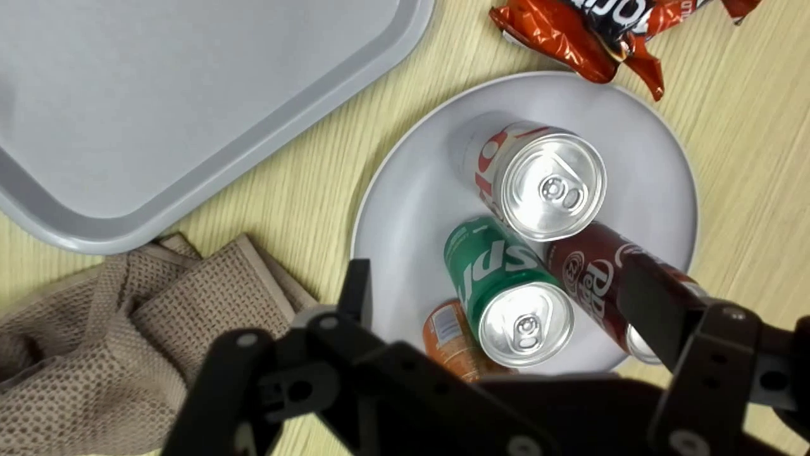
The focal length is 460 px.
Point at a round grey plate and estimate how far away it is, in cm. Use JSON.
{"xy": [417, 201], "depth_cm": 32.8}
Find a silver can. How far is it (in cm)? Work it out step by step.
Position in the image: (529, 166)
Opposite edges: (493, 212), (561, 128)
Span in the image = sqrt((561 - 493)^2 + (212 - 128)^2) = 108 px
Physical span ≈ 5.1 cm
Depth = focal length * physical span / span in the image = 460 * 5.1 / 108 = 21.7 cm
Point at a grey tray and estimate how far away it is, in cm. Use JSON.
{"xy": [161, 89], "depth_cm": 28.4}
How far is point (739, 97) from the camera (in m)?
0.337
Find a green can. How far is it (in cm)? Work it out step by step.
Position in the image: (516, 301)
Opposite edges: (467, 318), (541, 263)
Span in the image = sqrt((541 - 467)^2 + (318 - 263)^2) = 92 px
Physical span ≈ 5.1 cm
Depth = focal length * physical span / span in the image = 460 * 5.1 / 92 = 25.5 cm
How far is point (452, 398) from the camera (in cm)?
7.9
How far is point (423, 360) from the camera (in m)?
0.090
